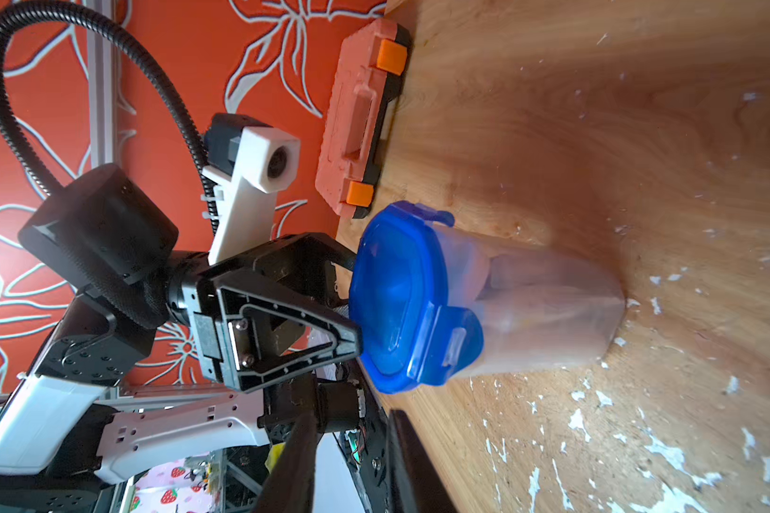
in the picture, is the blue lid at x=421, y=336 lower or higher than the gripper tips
Higher

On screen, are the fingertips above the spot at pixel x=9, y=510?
Yes

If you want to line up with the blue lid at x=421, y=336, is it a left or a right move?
Right

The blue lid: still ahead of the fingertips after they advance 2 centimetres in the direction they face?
Yes

